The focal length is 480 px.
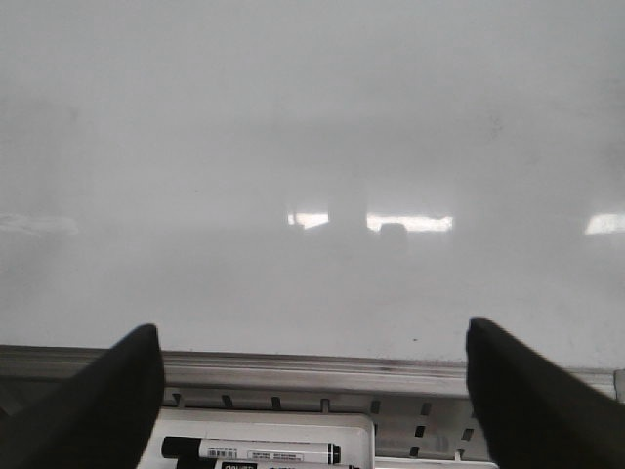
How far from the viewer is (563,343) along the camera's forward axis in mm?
257

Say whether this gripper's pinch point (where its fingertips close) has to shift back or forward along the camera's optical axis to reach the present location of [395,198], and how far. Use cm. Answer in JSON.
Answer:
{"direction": "forward", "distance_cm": 14.0}

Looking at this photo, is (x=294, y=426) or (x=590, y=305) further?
(x=294, y=426)

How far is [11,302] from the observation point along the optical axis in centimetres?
27.9

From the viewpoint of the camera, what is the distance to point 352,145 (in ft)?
0.843

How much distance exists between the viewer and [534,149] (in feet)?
0.821

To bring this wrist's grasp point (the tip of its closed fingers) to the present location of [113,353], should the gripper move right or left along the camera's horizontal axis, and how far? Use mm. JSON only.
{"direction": "left", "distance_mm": 42}

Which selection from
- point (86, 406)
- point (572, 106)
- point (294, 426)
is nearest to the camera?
point (86, 406)

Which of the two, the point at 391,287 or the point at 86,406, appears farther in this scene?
the point at 391,287

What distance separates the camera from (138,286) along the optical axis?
0.892ft

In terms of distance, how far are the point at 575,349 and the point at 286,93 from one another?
20.6 centimetres

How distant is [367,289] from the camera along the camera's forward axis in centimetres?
26.3

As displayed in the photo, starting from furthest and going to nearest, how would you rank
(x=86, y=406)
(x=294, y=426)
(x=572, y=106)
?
(x=294, y=426) > (x=572, y=106) > (x=86, y=406)

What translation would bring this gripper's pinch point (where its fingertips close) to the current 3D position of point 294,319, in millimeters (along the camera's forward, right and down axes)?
(150, -13, 22)

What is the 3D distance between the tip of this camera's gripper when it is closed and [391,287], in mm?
150

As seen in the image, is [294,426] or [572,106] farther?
[294,426]

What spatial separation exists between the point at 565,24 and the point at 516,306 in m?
0.146

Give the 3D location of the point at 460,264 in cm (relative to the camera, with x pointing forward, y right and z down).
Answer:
(25.8, 7.7, 2.1)

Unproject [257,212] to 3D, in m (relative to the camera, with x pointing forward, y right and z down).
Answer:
(0.263, -0.033, -0.007)

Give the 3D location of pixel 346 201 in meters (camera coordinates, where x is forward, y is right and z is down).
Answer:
(0.260, 0.016, -0.012)

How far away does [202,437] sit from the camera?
0.393 metres

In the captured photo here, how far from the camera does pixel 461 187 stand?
25.4 cm

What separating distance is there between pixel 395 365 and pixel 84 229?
190mm

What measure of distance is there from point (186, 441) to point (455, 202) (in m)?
0.294

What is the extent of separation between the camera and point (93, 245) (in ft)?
0.892

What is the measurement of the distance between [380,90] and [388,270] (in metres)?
0.096

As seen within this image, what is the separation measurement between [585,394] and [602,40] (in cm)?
22.7
